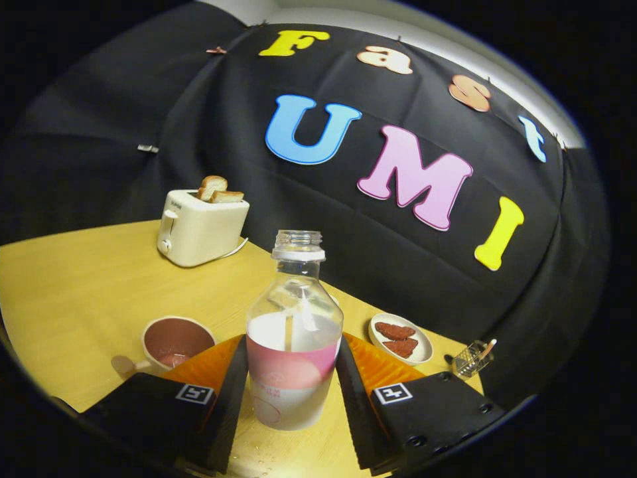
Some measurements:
Which is at less depth: the oval white dish @ (401, 338) or the brown-pink cup @ (176, 340)?

the brown-pink cup

Give me the range from the camera to the cream toaster @ (198, 229).

0.399 m

Find the distance between the bottle @ (295, 332) and the camera.

0.100 m

What's the range from the camera to the spot at pixel (355, 167)?

0.663 m

Between the spot at pixel (395, 299) and the spot at pixel (292, 323), what's closest to the camera?

the spot at pixel (292, 323)

